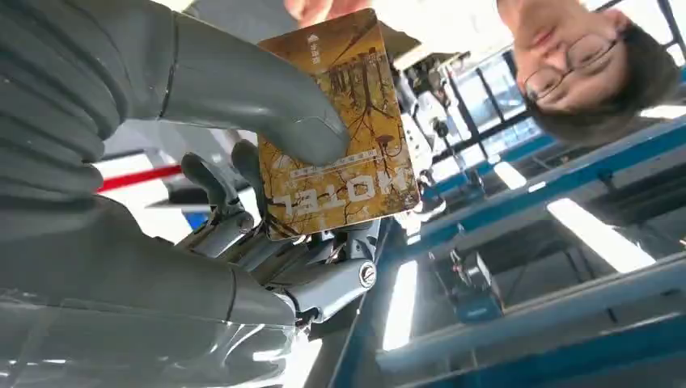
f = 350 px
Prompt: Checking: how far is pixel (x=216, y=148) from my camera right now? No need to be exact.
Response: Its depth is about 5 feet.

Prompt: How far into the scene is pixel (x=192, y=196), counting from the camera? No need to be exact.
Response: It's 4 feet away.

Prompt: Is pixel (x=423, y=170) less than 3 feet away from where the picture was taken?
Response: No

